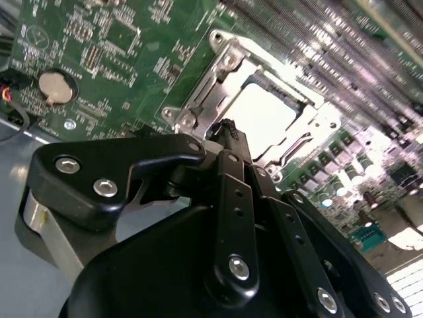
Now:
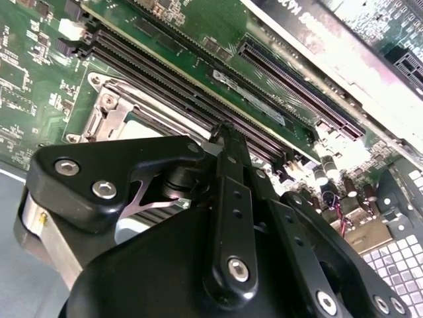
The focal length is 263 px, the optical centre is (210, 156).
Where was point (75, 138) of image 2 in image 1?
[170, 113]
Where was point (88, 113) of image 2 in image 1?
[197, 80]
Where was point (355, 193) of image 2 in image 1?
out of view
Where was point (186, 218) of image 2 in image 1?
on the gripper
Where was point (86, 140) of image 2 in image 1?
[189, 113]
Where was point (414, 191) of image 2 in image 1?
out of view
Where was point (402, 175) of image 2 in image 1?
out of view
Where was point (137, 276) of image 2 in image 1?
on the gripper
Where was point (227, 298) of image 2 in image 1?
on the gripper
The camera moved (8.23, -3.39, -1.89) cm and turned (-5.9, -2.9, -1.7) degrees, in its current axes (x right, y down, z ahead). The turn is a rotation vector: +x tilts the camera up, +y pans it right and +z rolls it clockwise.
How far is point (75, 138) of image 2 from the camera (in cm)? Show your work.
Same point in image 1: (170, 113)
Lens distortion: small
Corrected for the turn = (170, 113) rotated by (5.9, 2.9, 1.7) degrees = (185, 84)
Disparity in x = 185 − 75 = 110 px
Pixels from centre = 185 − 210 = -25 px
Depth = (focal length × move right − pixels from centre × move ahead) ÷ disparity = (263 × 8.23 − (-25) × (-1.89)) ÷ 110 = (2164.49 − 47.25) ÷ 110 = 2117.24 ÷ 110 = 19.2 cm
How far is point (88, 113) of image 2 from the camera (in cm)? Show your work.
Same point in image 1: (197, 80)
Lens distortion: small
Corrected for the turn = (197, 80) rotated by (5.9, 2.9, 1.7) degrees = (213, 50)
Disparity in x = 213 − 88 = 125 px
Pixels from centre = 213 − 210 = 3 px
Depth = (focal length × move right − pixels from centre × move ahead) ÷ disparity = (263 × 8.23 − 3 × (-1.89)) ÷ 125 = (2164.49 − (-5.67)) ÷ 125 = 2170.16 ÷ 125 = 17.4 cm
